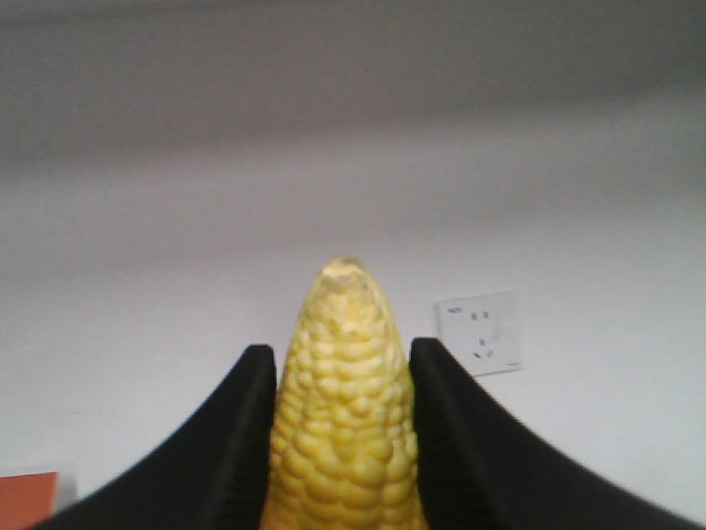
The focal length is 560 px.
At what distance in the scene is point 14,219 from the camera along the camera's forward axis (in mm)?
577

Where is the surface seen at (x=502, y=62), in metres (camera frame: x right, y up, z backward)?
(0.164, 0.222, -0.612)

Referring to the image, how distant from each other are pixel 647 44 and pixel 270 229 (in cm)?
47.9

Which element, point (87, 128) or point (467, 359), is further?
point (467, 359)

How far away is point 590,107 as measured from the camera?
636mm

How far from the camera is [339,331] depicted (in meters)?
0.104

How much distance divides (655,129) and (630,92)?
0.052 metres

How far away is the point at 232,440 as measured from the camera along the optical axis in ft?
0.267

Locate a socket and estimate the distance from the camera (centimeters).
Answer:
[478,331], 61.9 centimeters

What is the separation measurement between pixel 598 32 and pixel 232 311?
51.2cm

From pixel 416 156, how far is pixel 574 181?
7.23 inches

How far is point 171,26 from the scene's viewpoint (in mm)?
564

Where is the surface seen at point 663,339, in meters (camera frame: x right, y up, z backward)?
(0.352, -0.084, -0.656)

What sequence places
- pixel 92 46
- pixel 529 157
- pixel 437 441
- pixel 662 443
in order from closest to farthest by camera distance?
pixel 437 441 → pixel 92 46 → pixel 529 157 → pixel 662 443

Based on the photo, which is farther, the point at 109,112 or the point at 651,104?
the point at 651,104

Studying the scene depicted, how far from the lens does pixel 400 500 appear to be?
101mm

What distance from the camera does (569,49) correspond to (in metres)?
0.625

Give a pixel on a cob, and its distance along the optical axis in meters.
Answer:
(343,420), 0.091 meters

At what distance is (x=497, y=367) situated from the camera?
2.074 ft
